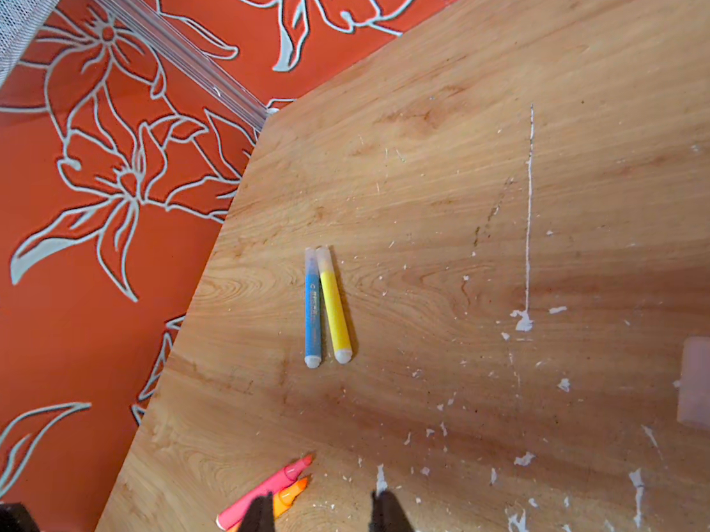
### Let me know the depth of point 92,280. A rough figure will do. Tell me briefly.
Depth: 637 millimetres.

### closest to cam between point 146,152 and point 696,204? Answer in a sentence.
That's point 696,204.

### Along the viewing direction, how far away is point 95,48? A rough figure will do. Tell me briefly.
Roughly 660 millimetres from the viewpoint.

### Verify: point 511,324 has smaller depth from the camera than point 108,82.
Yes

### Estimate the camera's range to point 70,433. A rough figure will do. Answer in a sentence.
It's about 604 millimetres away.

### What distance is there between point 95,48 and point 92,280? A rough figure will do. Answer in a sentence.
I'd say 349 millimetres.

